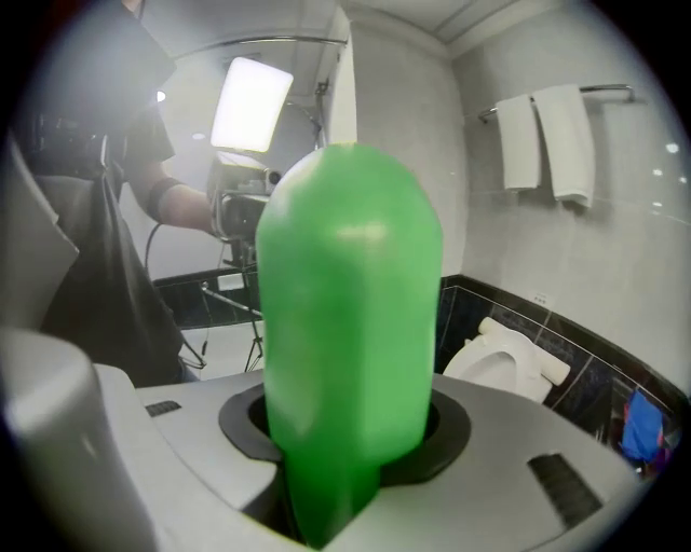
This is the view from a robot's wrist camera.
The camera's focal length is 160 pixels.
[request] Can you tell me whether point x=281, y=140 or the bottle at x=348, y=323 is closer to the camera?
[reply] The bottle at x=348, y=323.
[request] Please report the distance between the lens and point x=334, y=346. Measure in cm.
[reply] 3.9 cm.
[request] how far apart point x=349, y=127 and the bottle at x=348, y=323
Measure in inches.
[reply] 27.1 in.
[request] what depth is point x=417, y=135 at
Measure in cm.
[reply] 47.1 cm.
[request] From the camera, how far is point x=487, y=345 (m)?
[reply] 0.422 m.
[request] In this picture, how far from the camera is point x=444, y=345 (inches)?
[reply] 34.6 in.
